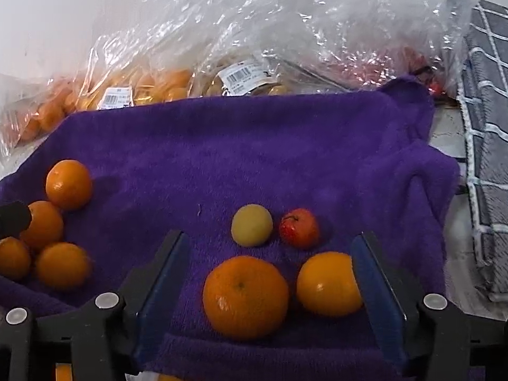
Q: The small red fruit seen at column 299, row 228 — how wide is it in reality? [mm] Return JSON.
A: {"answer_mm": 23}
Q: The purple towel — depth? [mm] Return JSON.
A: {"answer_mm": 271}
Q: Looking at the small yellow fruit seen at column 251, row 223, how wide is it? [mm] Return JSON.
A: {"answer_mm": 25}
